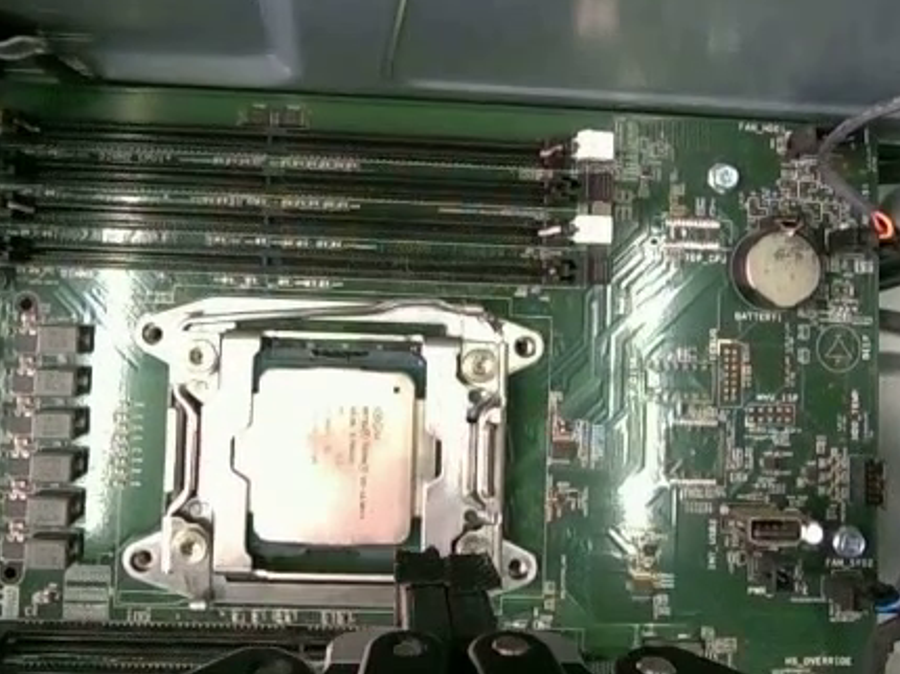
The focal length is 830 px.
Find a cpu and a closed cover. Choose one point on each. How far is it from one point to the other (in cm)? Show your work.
Cpu: pixel (333, 451), depth ≈ 20.1 cm
Closed cover: pixel (210, 432), depth ≈ 20.1 cm
Offset in the image plane ≈ 3.0 cm
Depth offset = 20.1 − 20.1 = 0.0 cm
Straight-line distance = √(offset in the image plane² + depth offset²) = √(3.0² + 0.0²) = 3.0 cm
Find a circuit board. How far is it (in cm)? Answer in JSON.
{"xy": [708, 446], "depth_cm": 21.5}
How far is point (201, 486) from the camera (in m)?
0.201
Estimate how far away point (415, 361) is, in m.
0.207
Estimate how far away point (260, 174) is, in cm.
21.0
